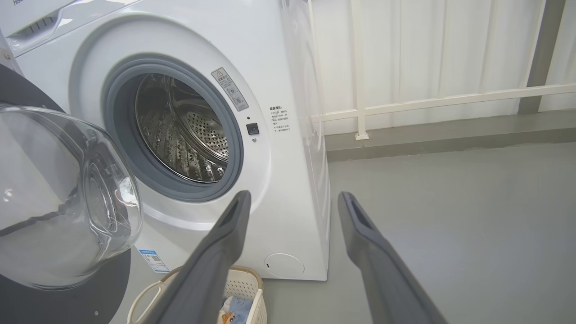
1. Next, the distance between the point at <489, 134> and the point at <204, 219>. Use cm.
131.9 cm
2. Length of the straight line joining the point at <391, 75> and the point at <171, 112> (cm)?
109.1 cm
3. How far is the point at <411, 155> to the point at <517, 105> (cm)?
67.3 cm
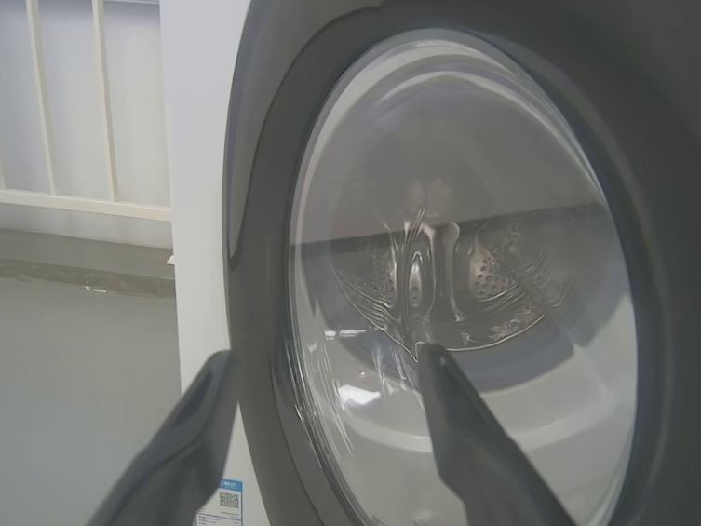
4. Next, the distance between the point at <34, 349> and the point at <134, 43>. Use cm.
83.1 cm
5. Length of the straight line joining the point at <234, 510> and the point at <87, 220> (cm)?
125.7 cm
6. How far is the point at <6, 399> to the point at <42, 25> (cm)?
100.2 cm
